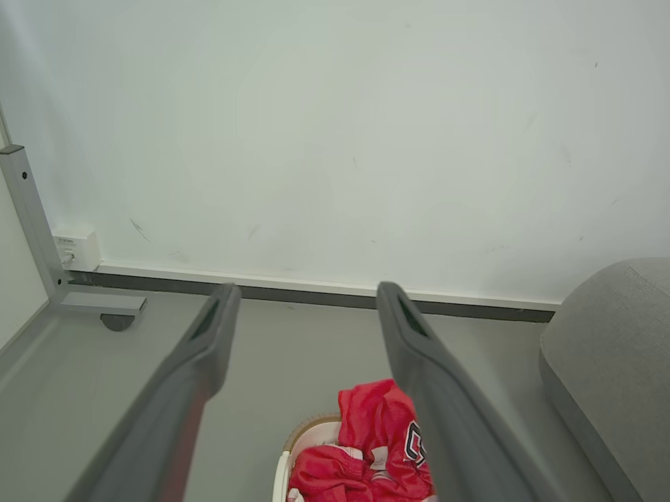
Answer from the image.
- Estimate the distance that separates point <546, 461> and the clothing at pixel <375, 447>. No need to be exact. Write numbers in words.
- Thirty-five centimetres
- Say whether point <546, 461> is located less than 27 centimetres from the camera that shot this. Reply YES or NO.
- NO
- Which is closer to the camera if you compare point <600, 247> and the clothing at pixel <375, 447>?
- The clothing at pixel <375, 447>
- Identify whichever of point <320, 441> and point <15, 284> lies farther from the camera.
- Point <15, 284>
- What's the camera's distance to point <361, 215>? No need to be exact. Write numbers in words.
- Seventy-seven centimetres
